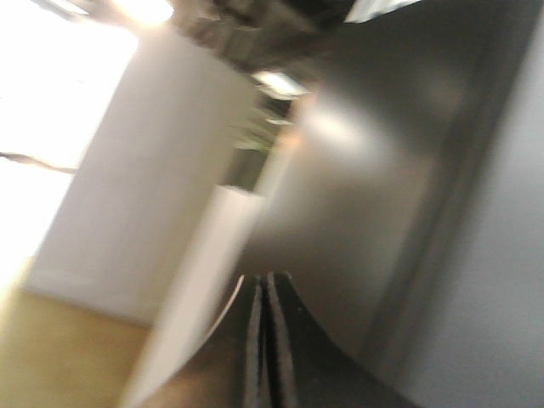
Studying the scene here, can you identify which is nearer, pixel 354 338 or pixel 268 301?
pixel 268 301

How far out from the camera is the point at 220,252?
1.551 metres

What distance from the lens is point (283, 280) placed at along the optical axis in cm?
10.2

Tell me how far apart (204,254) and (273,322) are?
1686 millimetres

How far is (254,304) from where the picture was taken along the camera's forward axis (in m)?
0.093

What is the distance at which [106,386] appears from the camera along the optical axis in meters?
2.486

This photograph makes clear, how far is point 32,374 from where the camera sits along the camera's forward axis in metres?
2.265

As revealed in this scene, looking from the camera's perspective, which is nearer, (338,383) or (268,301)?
(338,383)

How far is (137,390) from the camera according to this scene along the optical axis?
2.026m

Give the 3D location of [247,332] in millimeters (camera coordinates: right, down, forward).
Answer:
(-2, 28, 82)

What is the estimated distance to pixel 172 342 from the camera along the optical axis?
1741 millimetres

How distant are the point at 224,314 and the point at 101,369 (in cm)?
294.7

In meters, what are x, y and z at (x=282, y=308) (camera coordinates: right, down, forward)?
(0.005, 0.027, 0.094)

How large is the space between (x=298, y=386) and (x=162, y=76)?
9.428 ft

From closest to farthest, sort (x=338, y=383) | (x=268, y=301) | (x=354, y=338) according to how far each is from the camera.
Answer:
(x=338, y=383), (x=268, y=301), (x=354, y=338)

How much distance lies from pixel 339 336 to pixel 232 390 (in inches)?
31.70

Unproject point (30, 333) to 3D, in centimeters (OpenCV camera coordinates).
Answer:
(-142.5, 90.5, 263.5)

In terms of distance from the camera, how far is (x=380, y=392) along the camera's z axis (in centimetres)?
6.1

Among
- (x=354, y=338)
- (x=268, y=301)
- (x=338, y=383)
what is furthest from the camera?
(x=354, y=338)

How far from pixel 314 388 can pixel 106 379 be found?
2880 mm

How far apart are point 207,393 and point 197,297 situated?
165.7 centimetres

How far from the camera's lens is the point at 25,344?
2498 millimetres
